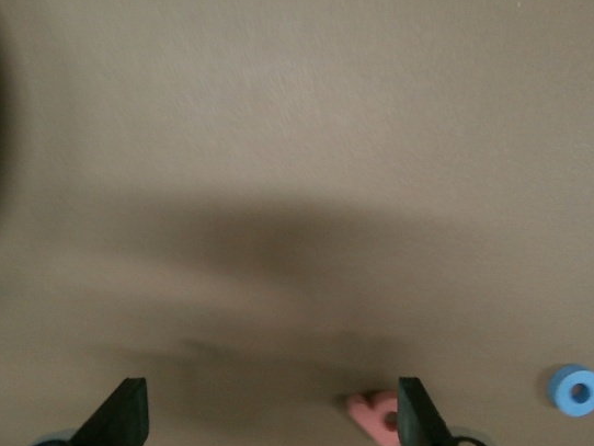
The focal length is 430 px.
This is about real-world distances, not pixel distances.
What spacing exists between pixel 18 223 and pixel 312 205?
0.438ft

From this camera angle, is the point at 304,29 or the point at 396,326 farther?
the point at 396,326

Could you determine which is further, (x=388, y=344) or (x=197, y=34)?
(x=388, y=344)

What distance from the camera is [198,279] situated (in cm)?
19.9

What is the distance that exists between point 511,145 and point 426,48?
0.196 ft

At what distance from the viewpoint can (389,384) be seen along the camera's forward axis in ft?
0.69

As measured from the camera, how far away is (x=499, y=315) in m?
0.21

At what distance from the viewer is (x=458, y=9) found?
18.7 centimetres

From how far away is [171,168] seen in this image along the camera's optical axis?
19.2cm

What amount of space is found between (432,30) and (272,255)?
0.409ft

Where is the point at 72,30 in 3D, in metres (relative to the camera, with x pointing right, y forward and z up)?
(-0.096, 0.181, 0.082)

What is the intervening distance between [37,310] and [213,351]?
0.08m

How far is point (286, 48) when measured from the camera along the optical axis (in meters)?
0.19

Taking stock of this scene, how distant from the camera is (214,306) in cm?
20.1

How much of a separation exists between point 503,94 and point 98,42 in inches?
7.15

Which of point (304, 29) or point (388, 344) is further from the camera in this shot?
point (388, 344)

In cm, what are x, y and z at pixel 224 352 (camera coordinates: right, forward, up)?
(-3.5, 20.5, -6.3)

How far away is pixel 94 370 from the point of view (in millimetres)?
203

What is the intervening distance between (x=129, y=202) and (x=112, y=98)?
46mm

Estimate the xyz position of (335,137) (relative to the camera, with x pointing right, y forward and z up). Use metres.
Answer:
(0.018, 0.193, 0.039)

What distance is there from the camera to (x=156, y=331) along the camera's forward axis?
0.20 metres
